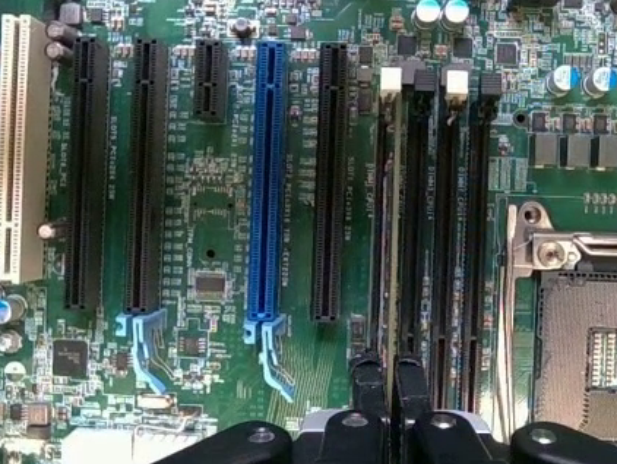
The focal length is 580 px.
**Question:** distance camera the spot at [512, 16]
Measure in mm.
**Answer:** 187

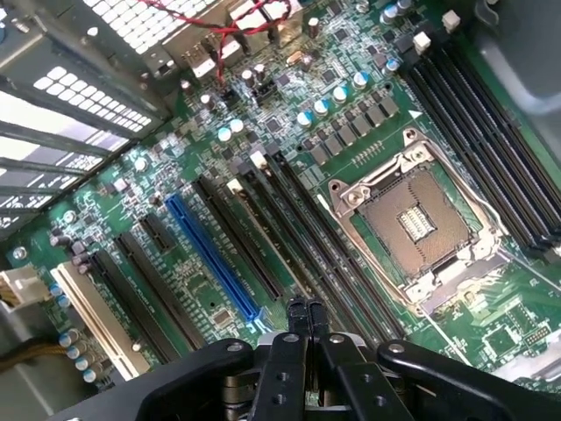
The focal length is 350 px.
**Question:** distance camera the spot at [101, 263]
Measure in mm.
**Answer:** 212

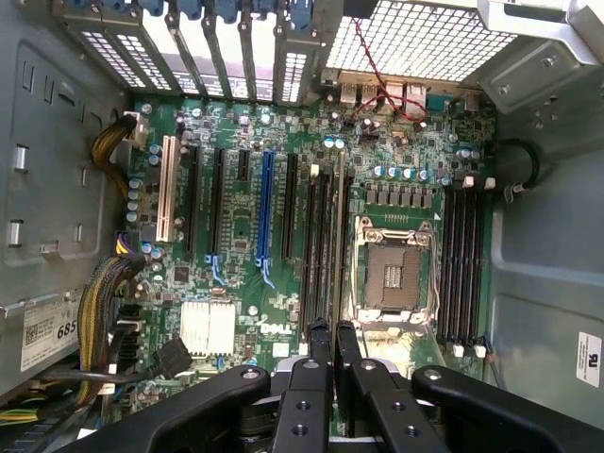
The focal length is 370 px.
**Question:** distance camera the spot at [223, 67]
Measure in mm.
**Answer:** 255

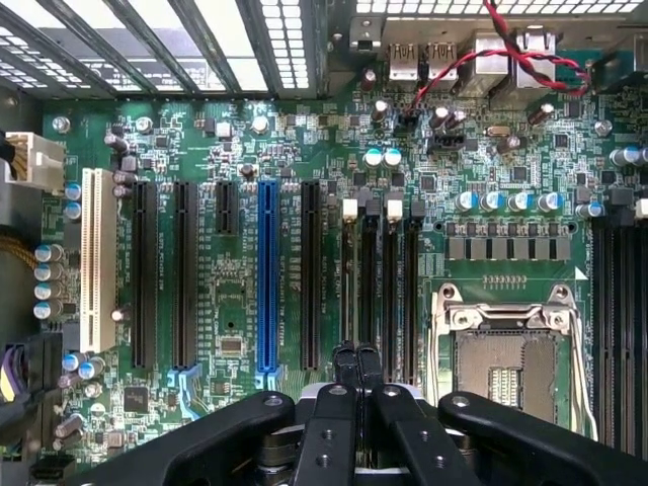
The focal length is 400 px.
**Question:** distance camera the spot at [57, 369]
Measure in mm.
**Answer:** 191

